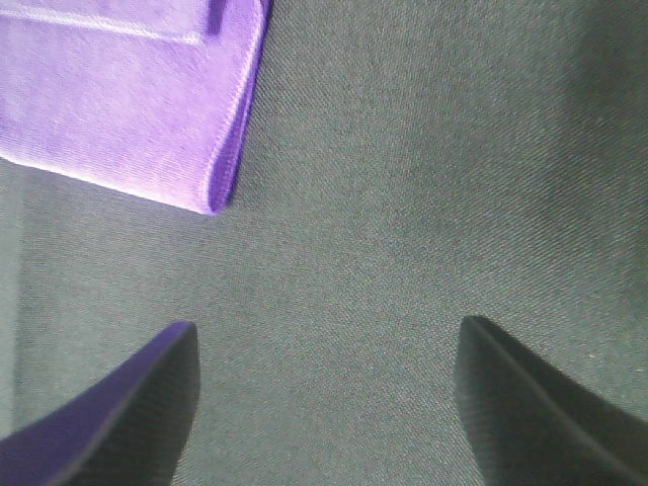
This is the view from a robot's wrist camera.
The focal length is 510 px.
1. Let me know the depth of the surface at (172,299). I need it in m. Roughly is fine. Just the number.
0.30
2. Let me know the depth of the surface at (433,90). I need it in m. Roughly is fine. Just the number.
0.25
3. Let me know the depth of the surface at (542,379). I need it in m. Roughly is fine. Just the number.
0.09
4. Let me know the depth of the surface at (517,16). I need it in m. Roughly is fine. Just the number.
0.24
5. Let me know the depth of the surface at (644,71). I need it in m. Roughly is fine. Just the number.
0.23
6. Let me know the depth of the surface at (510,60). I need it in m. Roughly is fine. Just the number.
0.24
